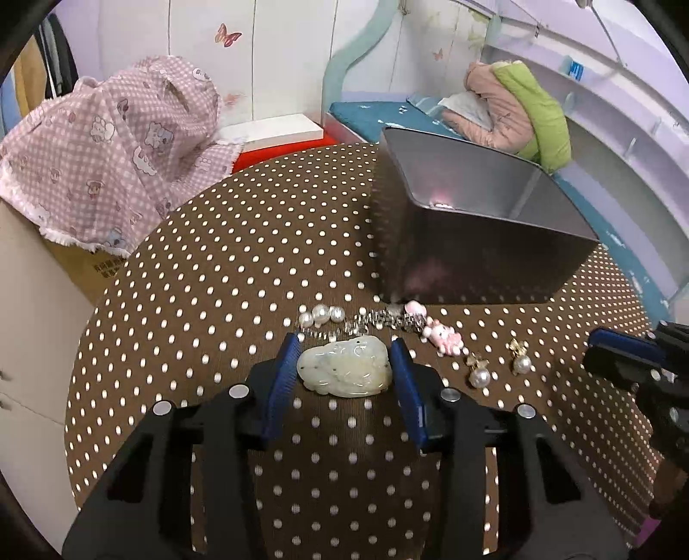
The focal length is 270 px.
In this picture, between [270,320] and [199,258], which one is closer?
[270,320]

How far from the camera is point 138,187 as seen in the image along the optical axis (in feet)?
1.482

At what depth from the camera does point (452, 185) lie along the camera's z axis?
0.188 meters

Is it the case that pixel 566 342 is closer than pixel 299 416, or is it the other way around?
pixel 299 416

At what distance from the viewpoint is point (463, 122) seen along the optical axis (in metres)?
1.078

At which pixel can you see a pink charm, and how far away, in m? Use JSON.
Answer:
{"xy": [443, 336], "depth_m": 0.133}

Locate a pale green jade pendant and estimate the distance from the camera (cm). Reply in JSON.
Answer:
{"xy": [344, 370], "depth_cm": 11.0}

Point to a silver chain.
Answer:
(379, 321)

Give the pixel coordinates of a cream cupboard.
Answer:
(26, 344)

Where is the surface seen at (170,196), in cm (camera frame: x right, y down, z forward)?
(-46.7, -21.7, 57.5)

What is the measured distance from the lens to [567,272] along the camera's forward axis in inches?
5.14

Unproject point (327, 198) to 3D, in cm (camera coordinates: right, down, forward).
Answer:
(-1.4, -6.3, 20.5)

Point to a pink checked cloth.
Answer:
(116, 151)

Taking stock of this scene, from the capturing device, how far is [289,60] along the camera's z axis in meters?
0.945

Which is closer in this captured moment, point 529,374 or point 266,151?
point 529,374

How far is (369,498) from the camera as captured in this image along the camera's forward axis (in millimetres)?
84

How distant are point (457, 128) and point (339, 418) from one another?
1444 mm

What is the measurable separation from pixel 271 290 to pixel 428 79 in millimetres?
1777

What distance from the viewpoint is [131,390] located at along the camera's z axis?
0.318 feet

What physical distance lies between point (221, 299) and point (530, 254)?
17.4 cm

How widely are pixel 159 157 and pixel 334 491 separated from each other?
841 mm

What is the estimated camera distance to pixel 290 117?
1.148 metres

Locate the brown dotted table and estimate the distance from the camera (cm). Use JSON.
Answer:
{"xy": [259, 241], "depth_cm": 17.2}
